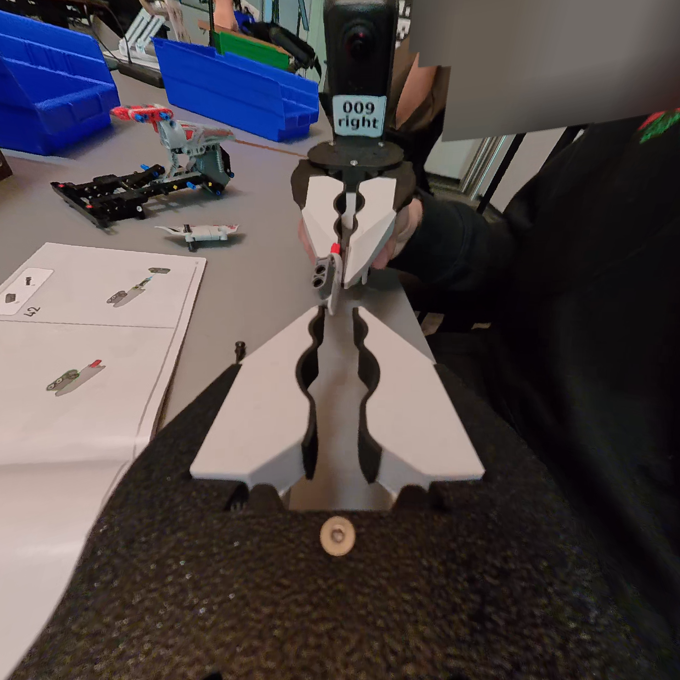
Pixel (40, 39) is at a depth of 40.6 cm.
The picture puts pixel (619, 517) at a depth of 16.2 cm.
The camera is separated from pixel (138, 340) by 19.9 cm.
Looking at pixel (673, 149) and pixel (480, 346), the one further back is pixel (480, 346).
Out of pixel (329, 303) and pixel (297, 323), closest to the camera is pixel (297, 323).
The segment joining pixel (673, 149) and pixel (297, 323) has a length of 25.2 cm.
